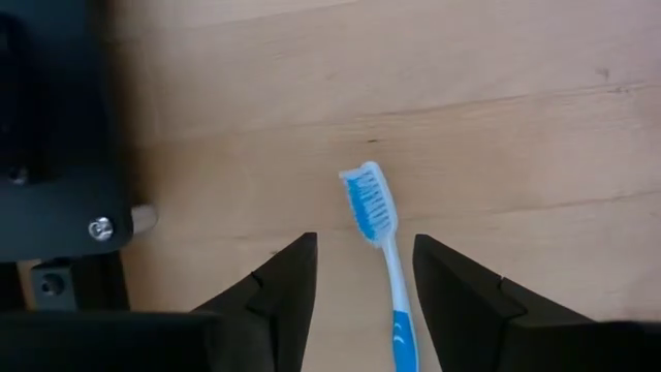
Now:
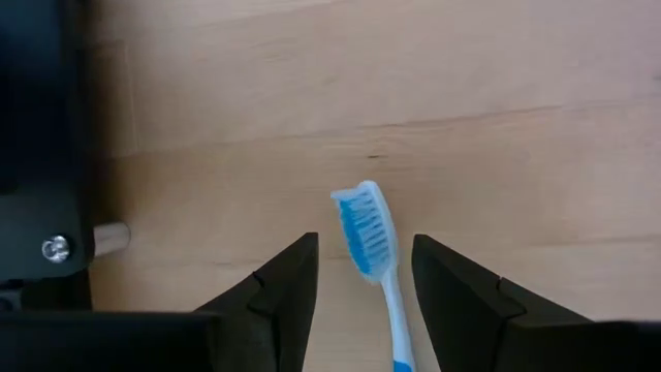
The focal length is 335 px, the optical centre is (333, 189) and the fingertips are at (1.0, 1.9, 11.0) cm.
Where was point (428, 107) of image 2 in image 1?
[418, 98]
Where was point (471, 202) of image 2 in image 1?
[457, 176]
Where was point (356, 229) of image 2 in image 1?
[362, 203]
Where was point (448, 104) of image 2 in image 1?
[435, 95]
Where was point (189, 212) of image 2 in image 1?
[210, 193]
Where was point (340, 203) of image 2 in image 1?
[347, 181]
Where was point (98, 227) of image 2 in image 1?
[134, 209]
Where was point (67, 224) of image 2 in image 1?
[108, 207]
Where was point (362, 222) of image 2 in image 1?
[366, 197]
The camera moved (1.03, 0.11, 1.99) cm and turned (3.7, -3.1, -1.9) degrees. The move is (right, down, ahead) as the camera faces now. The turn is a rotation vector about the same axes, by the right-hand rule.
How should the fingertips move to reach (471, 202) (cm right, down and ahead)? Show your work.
Match in image 1: (457, 176)
Lens distortion: small
Corrected for the turn = (457, 176) rotated by (-3.7, 3.1, 1.9) degrees = (478, 202)
Parallax in x = 478 − 471 = 7 px, too small to triangulate
Depth ≈ 11.9 cm
Right of the camera = (x − centre x) × depth / focal length = (471 − 333) × 11.9 / 335 = 4.9 cm
Down from the camera = (y − centre y) × depth / focal length = (202 − 189) × 11.9 / 335 = 0.5 cm
Offset = (right, down, depth) − fingertips = (4.9, 0.5, 11.9) − (1.0, 1.9, 11.0) = (3.9, -1.4, 0.9) cm
Between the fingers? maybe
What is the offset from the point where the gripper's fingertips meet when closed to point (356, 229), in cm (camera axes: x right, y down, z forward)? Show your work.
Match in image 1: (362, 203)
Lens distortion: small
Corrected for the turn = (362, 203) rotated by (-3.7, 3.1, 1.9) degrees = (380, 226)
Parallax in x = 380 − 356 = 24 px
Pixels from centre = 380 − 333 = 47 px
Depth = (focal length × move right − pixels from centre × move ahead) / parallax = (335 × 1.03 − 47 × 1.99) / 24 = (345.05 − 93.53) / 24 = 251.52 / 24 = 10.5 cm
Right of the camera = (x − centre x) × depth / focal length = (356 − 333) × 10.5 / 335 = 0.7 cm
Down from the camera = (y − centre y) × depth / focal length = (229 − 189) × 10.5 / 335 = 1.3 cm
Offset = (right, down, depth) − fingertips = (0.7, 1.3, 10.5) − (1.0, 1.9, 11.0) = (-0.3, -0.6, -0.5) cm
Between the fingers? yes
